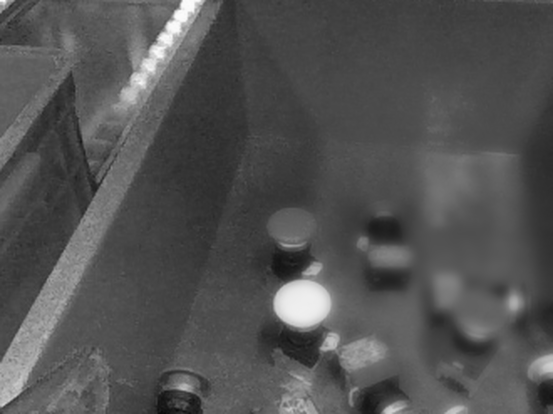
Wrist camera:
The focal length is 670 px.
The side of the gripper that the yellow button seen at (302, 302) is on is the left.
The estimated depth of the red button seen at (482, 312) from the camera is 43.8cm.
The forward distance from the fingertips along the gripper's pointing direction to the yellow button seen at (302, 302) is 28.5cm.
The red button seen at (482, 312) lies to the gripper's right.
